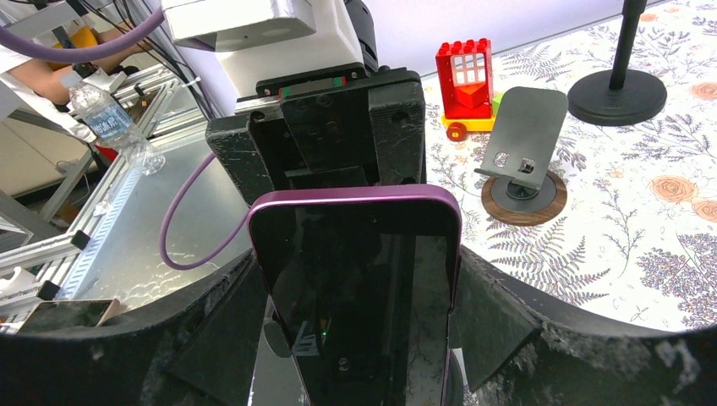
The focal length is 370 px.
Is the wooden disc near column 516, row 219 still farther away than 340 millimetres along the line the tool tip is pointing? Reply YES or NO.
NO
